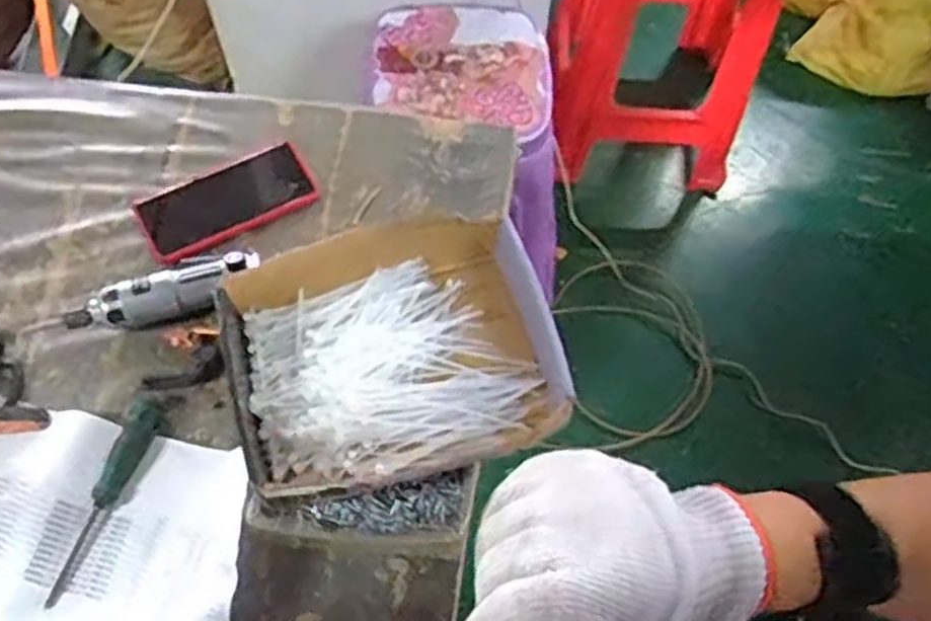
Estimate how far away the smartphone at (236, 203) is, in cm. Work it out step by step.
Edge pixels: (144, 239), (310, 171)
True span parallel to the image plane ≈ 17.4 cm
Apparent span = √((310 - 144)² + (239 - 171)²) = 179 px
Focal length ≈ 800 px
Depth = focal length × true span / apparent span = 800 × 17.4 / 179 = 77.8 cm
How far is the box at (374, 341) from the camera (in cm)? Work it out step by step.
Edge pixels: (237, 420), (537, 338)
True span parallel to the image plane ≈ 24.5 cm
Apparent span = √((537 - 237)² + (420 - 338)²) = 311 px
Depth = focal length × true span / apparent span = 800 × 24.5 / 311 = 63.0 cm
